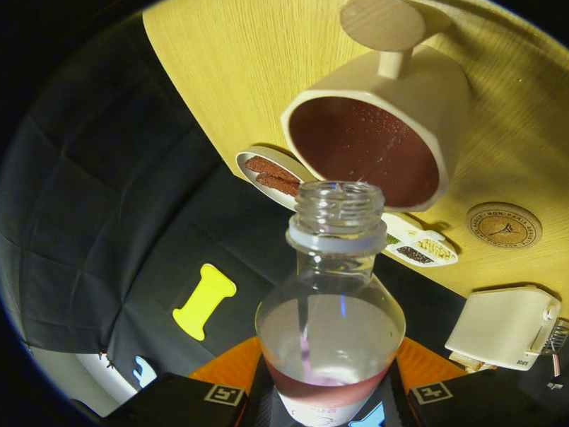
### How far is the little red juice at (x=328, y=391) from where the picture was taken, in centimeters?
7.1

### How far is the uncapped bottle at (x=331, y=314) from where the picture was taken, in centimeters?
7.6

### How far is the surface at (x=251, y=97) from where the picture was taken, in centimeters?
28.6

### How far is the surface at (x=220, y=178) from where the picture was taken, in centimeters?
90.7

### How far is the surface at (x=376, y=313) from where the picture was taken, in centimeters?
7.7

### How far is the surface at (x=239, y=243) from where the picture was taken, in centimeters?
75.6

